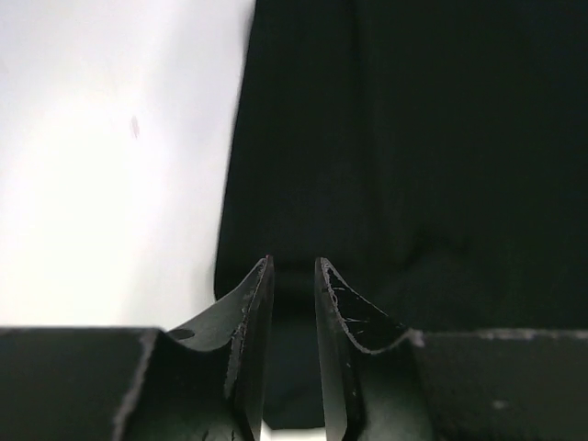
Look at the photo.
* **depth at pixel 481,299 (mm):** 317
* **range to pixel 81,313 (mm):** 276
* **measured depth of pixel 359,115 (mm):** 254
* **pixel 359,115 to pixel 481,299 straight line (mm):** 197
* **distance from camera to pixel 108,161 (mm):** 245
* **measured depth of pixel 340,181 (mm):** 268
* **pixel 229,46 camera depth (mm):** 234
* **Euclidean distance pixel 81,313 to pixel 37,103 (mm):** 155
